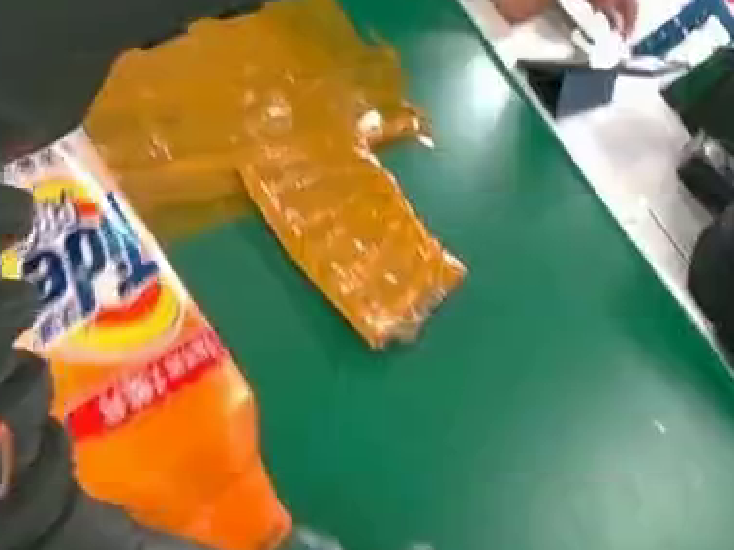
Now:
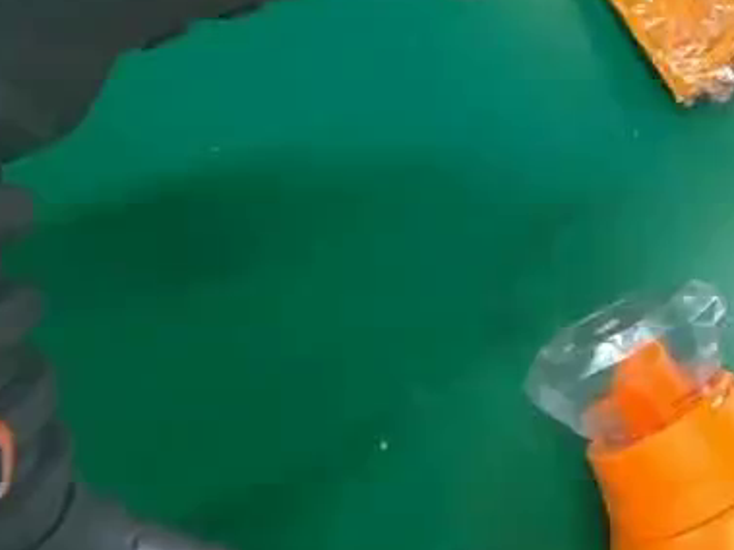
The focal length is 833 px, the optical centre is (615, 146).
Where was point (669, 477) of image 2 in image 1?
out of view
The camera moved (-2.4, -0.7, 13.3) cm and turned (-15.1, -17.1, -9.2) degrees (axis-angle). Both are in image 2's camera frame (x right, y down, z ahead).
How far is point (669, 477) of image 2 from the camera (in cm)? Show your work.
Match in image 1: out of view, so can't triangulate
Depth ≈ 22.0 cm
